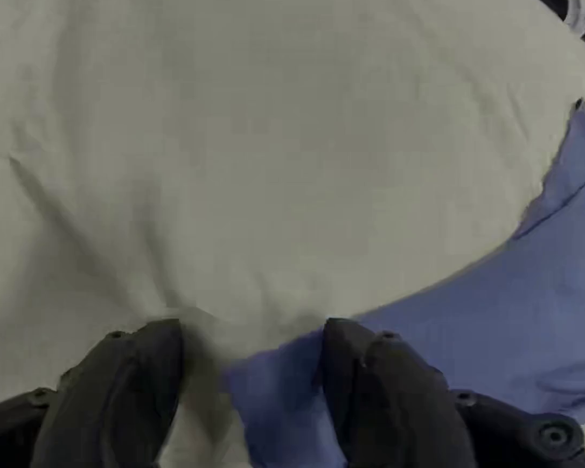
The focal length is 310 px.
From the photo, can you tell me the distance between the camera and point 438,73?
0.182 meters

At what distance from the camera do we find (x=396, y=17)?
0.179 meters

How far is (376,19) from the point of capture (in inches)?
6.92

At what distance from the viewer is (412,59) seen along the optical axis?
0.178 metres

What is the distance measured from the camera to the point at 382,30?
0.175 meters

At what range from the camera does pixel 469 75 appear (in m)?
0.187
